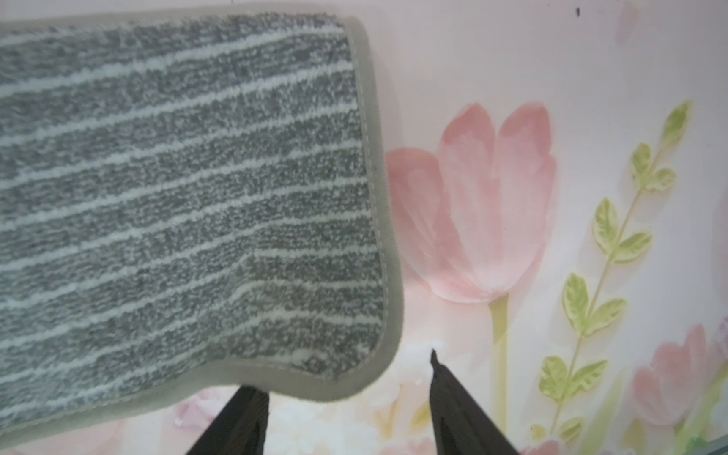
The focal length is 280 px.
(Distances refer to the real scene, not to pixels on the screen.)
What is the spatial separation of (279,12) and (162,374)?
0.500ft

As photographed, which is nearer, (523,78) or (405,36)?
(405,36)

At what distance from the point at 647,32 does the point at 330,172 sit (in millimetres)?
194

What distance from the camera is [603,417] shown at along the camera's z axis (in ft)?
0.690

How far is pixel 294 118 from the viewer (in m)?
0.115

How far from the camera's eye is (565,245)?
0.574 feet

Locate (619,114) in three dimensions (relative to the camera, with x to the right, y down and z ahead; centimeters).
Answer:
(14.5, -6.0, 17.0)

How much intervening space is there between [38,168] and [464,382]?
0.217 metres

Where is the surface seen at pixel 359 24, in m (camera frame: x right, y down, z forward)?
(-0.002, -0.081, 0.120)

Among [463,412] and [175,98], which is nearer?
[463,412]

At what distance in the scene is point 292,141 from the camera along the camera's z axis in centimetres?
11.6

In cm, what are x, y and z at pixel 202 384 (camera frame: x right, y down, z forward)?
(-7.4, 6.7, 12.7)

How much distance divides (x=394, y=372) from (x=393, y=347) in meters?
0.015

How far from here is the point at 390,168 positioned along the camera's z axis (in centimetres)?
13.7

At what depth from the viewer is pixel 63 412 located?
113 millimetres

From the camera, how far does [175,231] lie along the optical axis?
108mm

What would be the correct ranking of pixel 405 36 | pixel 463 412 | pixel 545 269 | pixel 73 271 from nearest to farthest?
pixel 463 412 < pixel 73 271 < pixel 405 36 < pixel 545 269

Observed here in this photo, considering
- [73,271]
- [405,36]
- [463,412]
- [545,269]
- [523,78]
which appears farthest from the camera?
[545,269]

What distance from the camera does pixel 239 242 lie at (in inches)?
4.67

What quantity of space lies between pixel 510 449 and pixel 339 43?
13.5 cm

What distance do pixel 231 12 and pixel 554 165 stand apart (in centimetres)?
17.3

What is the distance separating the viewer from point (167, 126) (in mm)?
101

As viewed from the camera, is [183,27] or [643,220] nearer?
[183,27]
